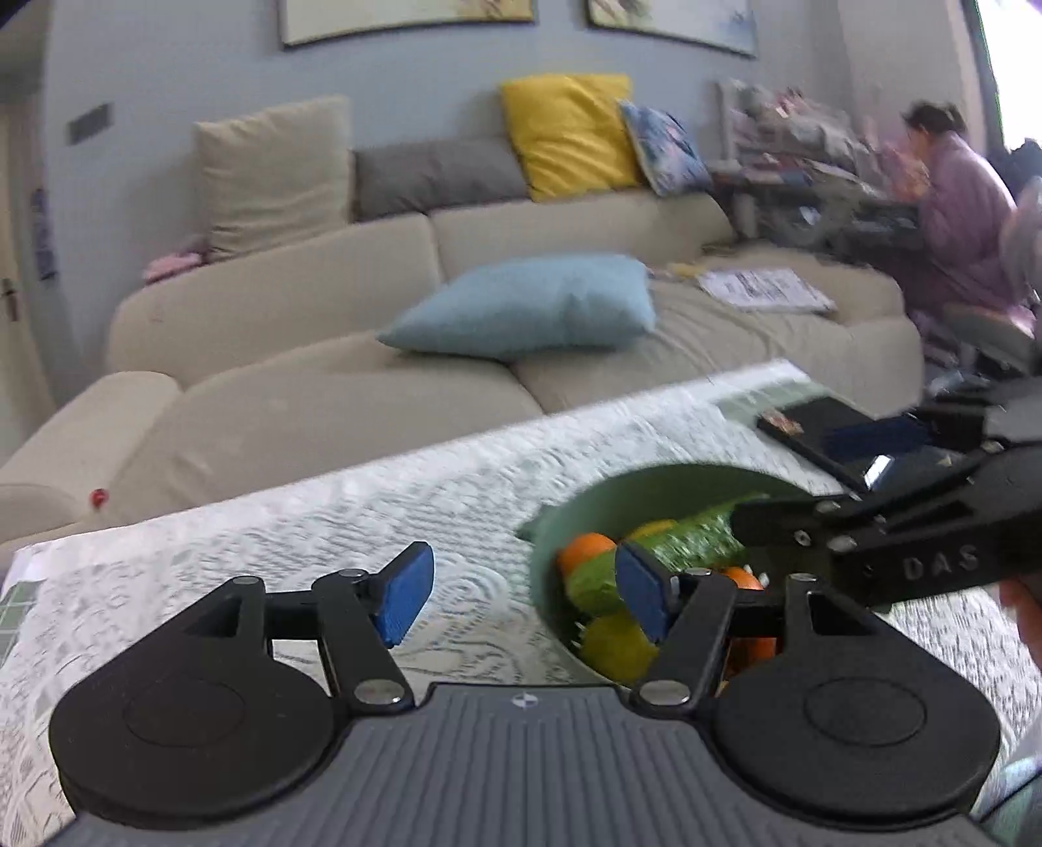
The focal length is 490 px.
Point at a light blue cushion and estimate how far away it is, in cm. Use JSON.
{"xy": [508, 310], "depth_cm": 75.5}
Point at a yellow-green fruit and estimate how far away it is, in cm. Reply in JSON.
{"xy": [617, 648], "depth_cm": 23.5}
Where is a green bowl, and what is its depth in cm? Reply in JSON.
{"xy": [671, 492], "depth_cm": 33.1}
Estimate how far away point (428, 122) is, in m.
1.201
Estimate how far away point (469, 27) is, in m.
1.094
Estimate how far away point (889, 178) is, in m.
1.382
